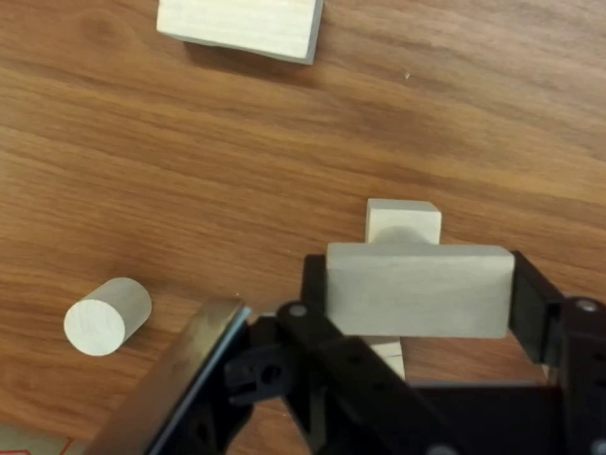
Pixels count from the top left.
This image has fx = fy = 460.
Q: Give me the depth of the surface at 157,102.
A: 23.3 centimetres
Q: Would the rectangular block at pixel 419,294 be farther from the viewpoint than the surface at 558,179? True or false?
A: false
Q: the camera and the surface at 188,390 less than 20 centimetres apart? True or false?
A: true
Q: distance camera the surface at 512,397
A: 9.0 centimetres
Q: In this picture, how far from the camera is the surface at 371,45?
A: 21.3 centimetres
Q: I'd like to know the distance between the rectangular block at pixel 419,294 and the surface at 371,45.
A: 12.0 centimetres
